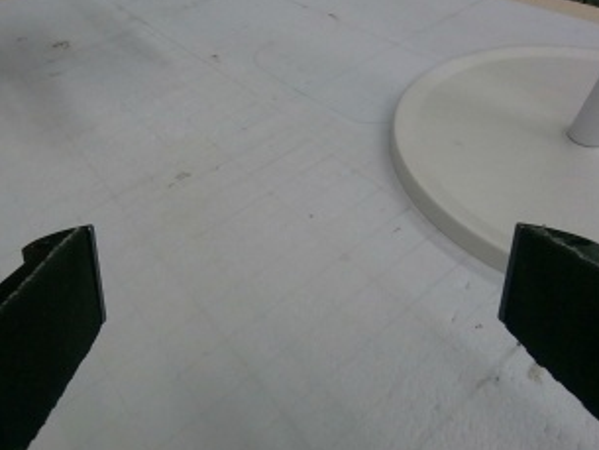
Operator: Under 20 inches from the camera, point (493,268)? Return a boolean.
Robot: true
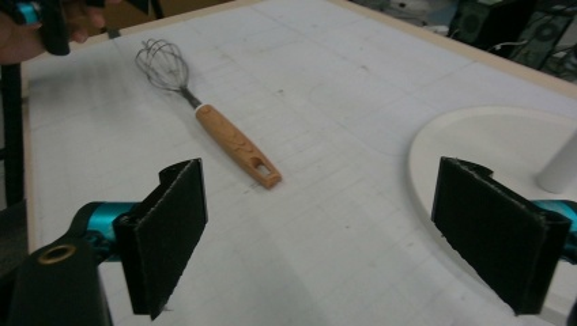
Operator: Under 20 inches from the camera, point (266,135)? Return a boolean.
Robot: true
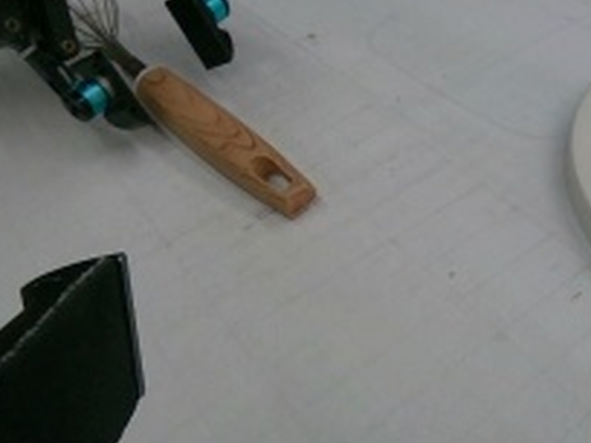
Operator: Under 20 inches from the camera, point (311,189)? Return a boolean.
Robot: true
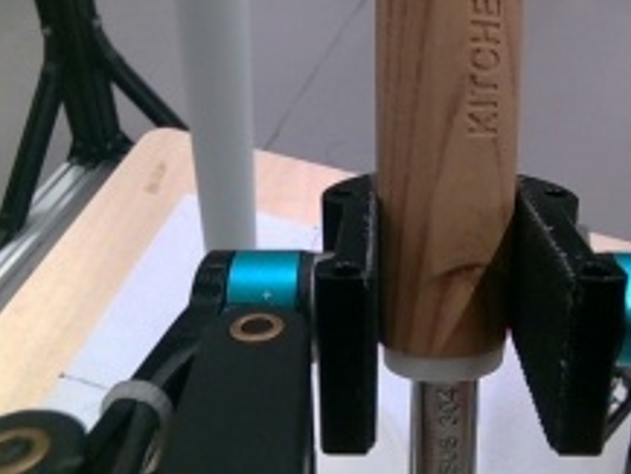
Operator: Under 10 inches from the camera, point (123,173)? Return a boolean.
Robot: false
